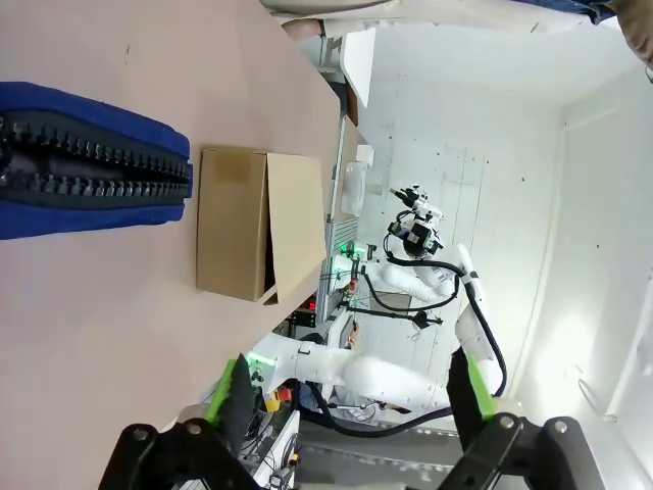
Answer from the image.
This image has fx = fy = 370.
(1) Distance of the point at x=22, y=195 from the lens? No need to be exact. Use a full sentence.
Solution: Measured from the camera, the point at x=22, y=195 is 5in away.
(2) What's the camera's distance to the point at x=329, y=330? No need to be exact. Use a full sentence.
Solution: From the lens, the point at x=329, y=330 is about 84in away.
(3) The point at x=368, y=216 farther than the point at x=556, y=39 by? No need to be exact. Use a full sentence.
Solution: The depth offset of the point at x=368, y=216 relative to the point at x=556, y=39 is 72in.
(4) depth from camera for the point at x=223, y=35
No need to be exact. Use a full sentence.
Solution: From where the picture was taken, the point at x=223, y=35 is about 16in away.
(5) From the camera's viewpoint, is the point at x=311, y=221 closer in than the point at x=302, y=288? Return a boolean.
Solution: true
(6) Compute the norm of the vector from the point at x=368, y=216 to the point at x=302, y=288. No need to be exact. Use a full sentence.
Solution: The distance from the point at x=368, y=216 to the point at x=302, y=288 is 104in.
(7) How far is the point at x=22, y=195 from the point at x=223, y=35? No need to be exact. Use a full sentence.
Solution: The point at x=22, y=195 and the point at x=223, y=35 are 15in apart.
